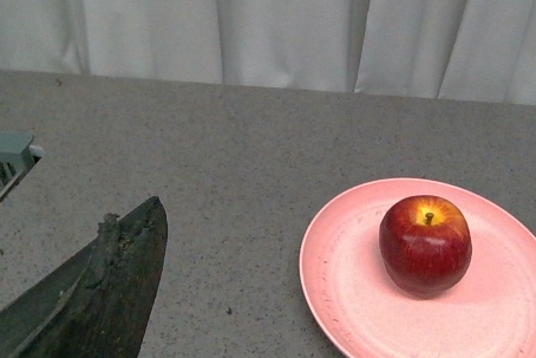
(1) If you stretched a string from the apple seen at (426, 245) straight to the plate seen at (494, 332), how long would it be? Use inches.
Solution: Straight line: 3.7 in.
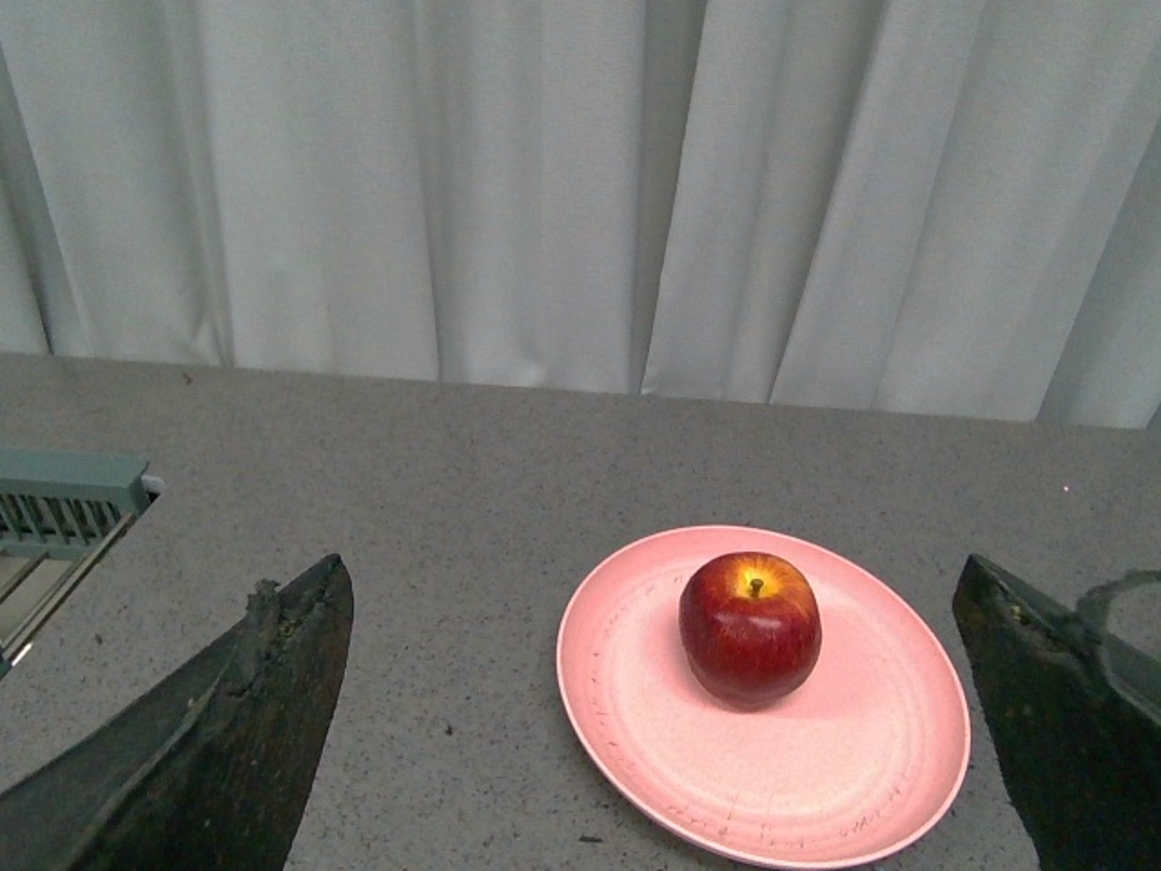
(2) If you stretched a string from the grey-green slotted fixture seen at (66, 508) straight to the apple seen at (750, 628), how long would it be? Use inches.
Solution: Straight line: 21.4 in.
